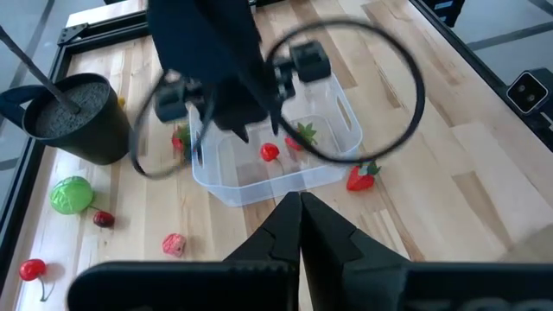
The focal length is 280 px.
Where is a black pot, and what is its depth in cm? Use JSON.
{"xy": [97, 142], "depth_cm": 38.0}
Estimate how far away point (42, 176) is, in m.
0.434
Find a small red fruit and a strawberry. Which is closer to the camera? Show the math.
Small red fruit: at (270, 152), depth ≈ 39.1 cm
Strawberry: at (364, 172), depth ≈ 35.3 cm
Comparison: 35.3 < 39.1
Closer to the camera: strawberry
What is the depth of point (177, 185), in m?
0.394
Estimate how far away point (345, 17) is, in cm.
54.8
